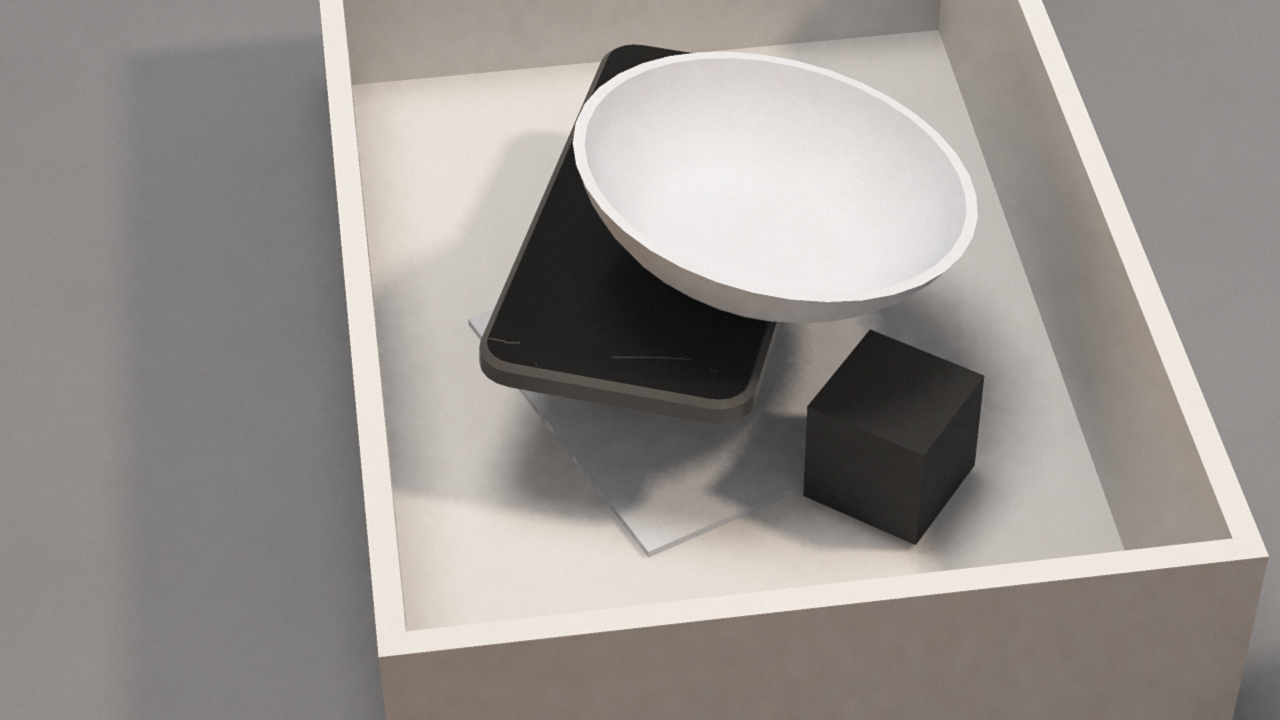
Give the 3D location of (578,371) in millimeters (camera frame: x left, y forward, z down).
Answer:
(16, 693, 3)

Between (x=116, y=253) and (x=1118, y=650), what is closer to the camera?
(x=1118, y=650)

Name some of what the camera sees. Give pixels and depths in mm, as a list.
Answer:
- cube (892,436): 690 mm

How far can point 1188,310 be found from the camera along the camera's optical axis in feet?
2.556

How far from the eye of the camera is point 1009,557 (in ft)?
2.323

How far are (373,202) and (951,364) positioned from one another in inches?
7.77

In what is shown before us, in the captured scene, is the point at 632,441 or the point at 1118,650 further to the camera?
the point at 632,441

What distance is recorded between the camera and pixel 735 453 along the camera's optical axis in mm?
733

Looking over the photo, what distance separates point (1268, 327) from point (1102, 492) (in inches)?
3.41

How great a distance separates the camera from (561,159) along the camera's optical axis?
761 millimetres

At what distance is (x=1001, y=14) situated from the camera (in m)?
0.783

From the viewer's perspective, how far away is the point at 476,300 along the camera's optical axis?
781mm

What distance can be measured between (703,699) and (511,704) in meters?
0.044

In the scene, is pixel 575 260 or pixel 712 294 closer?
pixel 712 294

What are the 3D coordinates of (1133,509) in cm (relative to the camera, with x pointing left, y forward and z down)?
(-12.6, 69.7, 3.8)

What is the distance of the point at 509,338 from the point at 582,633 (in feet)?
0.411

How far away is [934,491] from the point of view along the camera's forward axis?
0.705 meters

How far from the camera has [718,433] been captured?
29.07 inches
